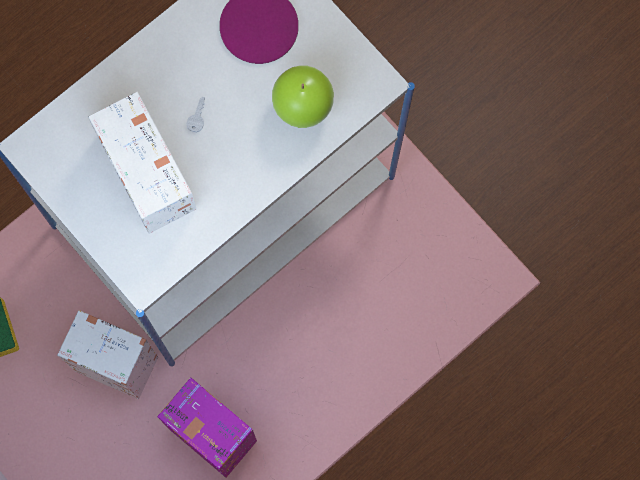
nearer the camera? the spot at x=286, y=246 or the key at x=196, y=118 It looks like the key at x=196, y=118 is nearer.
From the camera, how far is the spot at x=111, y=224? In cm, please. 165 centimeters from the camera.
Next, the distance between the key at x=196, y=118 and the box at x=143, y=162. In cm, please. 11 centimeters or so.
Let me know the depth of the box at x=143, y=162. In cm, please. That's 158 centimeters.
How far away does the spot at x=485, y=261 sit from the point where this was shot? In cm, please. It's roughly 204 centimeters from the lens.
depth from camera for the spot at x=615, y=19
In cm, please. I'd say 302 centimeters.
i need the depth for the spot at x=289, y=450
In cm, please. Looks like 198 centimeters.
